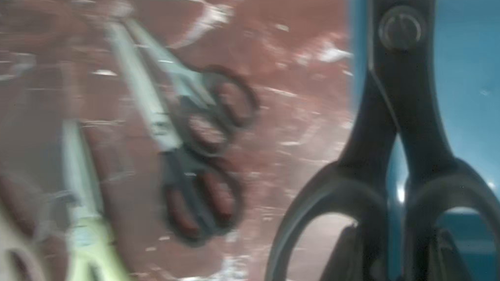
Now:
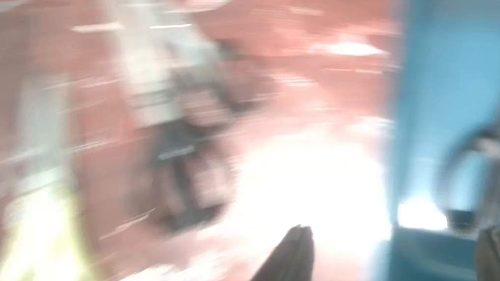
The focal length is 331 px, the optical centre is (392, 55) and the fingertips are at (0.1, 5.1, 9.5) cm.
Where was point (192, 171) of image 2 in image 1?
[208, 185]
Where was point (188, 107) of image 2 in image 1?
[194, 130]
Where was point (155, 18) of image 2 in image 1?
[156, 55]
